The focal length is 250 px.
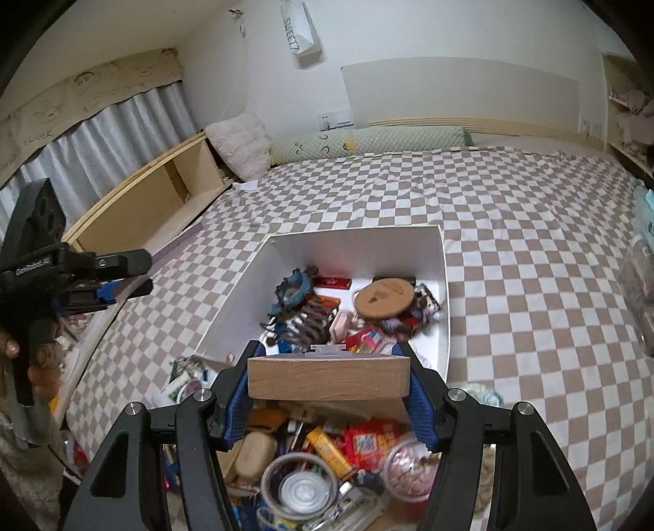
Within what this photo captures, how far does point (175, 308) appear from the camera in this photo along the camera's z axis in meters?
0.549

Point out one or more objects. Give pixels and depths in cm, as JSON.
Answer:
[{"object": "square wooden block", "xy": [328, 378], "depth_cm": 9.2}, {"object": "round cork coaster", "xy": [384, 301], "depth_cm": 38.5}, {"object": "yellow packet", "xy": [330, 450], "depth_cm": 25.3}]

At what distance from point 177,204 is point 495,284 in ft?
4.284

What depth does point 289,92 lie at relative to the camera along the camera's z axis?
3.123 feet

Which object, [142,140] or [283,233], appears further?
[142,140]

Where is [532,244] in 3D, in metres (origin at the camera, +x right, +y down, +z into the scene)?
(0.433, -0.079, 0.406)

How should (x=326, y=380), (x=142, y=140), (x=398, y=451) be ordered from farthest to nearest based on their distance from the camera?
(x=142, y=140), (x=398, y=451), (x=326, y=380)

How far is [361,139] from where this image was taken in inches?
37.58

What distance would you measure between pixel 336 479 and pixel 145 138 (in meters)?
1.427

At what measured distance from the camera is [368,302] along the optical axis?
39.8 centimetres

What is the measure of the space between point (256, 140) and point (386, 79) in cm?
64.8

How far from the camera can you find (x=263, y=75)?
0.892 m

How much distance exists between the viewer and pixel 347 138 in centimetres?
97.7

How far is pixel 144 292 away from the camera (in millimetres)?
188

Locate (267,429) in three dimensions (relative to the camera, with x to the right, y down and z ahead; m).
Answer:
(-0.077, 0.185, 0.267)

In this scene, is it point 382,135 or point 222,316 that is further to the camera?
point 382,135

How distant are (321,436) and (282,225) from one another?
56.4 centimetres

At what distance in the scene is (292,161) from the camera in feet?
3.525
